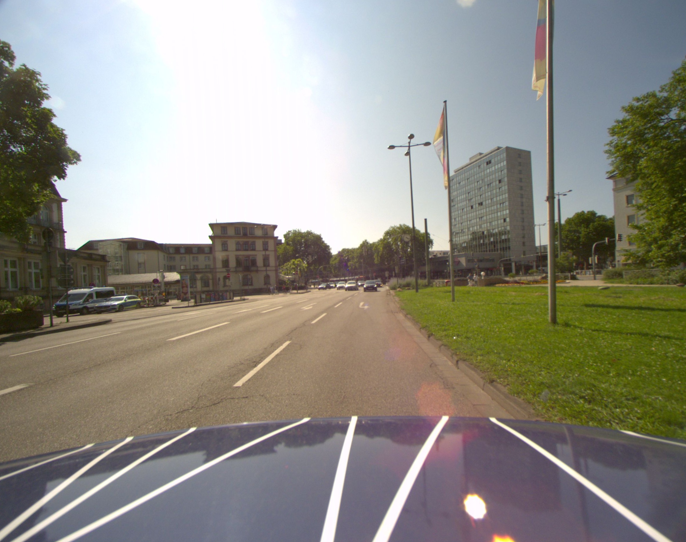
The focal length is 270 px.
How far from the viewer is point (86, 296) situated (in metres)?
25.4

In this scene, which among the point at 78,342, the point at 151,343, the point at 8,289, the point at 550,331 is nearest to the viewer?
the point at 550,331

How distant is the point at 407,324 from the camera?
9600 millimetres

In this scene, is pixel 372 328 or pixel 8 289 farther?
pixel 8 289

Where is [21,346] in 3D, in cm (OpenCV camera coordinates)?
(-1085, 256, 953)

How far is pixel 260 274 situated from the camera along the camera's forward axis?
63.5m

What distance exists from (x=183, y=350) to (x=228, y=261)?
204 ft

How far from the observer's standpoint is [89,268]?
121ft

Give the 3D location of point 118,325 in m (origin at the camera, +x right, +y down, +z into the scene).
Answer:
(-10.94, 2.69, 13.61)

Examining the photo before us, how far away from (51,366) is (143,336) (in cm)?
352

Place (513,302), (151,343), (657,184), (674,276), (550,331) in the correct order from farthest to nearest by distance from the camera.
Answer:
(657,184) → (674,276) → (513,302) → (151,343) → (550,331)

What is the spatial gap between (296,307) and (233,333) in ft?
28.1

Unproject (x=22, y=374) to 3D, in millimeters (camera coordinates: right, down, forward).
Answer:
(-6676, 2167, 5846)

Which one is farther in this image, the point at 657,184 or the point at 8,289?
the point at 8,289

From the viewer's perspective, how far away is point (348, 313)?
1345cm

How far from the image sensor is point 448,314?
31.8ft

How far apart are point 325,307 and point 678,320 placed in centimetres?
1423

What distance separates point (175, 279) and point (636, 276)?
73.6m

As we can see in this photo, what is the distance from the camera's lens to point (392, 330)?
28.1 ft

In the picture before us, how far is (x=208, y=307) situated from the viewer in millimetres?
23968

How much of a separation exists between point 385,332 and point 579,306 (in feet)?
24.1

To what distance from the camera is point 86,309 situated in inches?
995

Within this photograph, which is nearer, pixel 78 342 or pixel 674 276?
pixel 78 342
